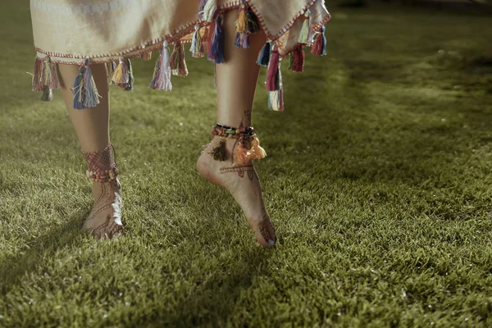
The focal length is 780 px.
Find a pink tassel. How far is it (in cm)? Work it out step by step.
Pixel: (162, 71)
Edge pixels: (160, 89), (166, 41)
Apparent size = √((166 − 160)² + (89 − 41)²) = 48 px
Real size ≈ 10.4 cm
Distance from the camera = focal length × real size ÷ apparent size = 780 × 10.4 ÷ 48 = 169.0 cm
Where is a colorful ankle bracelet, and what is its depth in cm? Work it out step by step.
Pixel: (242, 145)
Edge pixels: (211, 134), (266, 152)
Apparent size = √((266 − 211)² + (152 − 134)²) = 58 px
Real size ≈ 11.8 cm
Distance from the camera = focal length × real size ÷ apparent size = 780 × 11.8 ÷ 58 = 158.7 cm
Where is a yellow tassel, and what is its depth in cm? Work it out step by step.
Pixel: (248, 152)
Edge pixels: (234, 156), (264, 149)
Apparent size = √((264 − 234)² + (156 − 149)²) = 31 px
Real size ≈ 6.2 cm
Distance from the camera = focal length × real size ÷ apparent size = 780 × 6.2 ÷ 31 = 156.0 cm
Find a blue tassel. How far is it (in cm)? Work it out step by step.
Pixel: (85, 88)
Edge pixels: (85, 60), (85, 107)
Apparent size = 107 − 60 = 47 px
Real size ≈ 9.9 cm
Distance from the camera = focal length × real size ÷ apparent size = 780 × 9.9 ÷ 47 = 164.3 cm
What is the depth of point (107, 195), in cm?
176.4
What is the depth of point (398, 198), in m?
1.97
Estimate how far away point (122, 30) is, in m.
1.60
